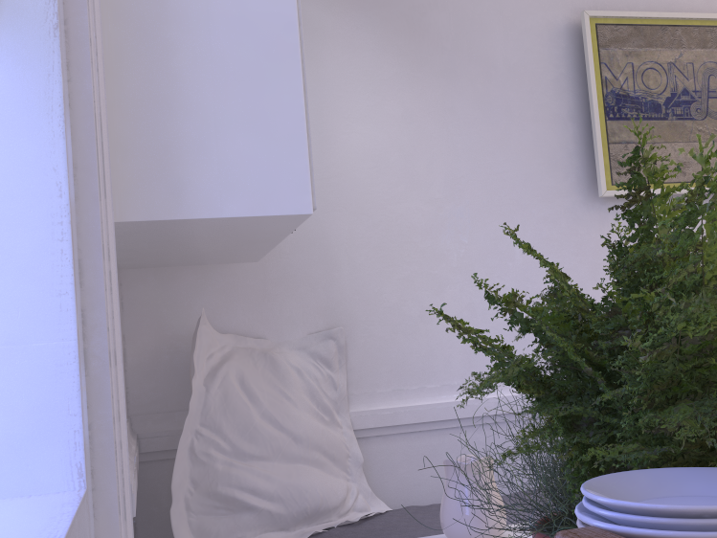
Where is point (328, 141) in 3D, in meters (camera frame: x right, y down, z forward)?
(-0.09, -0.40, 2.65)

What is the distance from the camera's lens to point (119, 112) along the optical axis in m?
1.57

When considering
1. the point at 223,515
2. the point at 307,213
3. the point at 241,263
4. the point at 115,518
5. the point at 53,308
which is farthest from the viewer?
the point at 241,263

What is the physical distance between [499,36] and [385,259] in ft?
2.80

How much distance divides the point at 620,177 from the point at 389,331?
3.08ft

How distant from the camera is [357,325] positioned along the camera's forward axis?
261 centimetres

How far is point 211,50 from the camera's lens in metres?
1.63

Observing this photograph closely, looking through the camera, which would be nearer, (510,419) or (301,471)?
(301,471)

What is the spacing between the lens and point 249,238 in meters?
1.92

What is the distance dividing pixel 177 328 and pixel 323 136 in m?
0.74

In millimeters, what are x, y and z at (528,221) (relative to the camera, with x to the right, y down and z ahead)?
(560, -155, 2792)

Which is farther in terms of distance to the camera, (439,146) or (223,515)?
(439,146)

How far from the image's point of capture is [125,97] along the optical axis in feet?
5.18

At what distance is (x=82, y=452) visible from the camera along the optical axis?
3.94 feet

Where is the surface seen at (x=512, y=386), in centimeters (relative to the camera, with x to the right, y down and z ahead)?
(15, 11, 81)

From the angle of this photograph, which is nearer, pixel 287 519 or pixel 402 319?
pixel 287 519

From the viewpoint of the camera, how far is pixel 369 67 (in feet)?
8.89

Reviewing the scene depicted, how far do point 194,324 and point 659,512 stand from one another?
211cm

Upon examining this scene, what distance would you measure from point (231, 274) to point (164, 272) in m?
0.19

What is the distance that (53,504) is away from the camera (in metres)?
1.08

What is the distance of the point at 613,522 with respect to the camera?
568 millimetres

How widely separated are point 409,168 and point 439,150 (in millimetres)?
122

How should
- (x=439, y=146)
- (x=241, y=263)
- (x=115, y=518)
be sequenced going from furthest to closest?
(x=439, y=146), (x=241, y=263), (x=115, y=518)
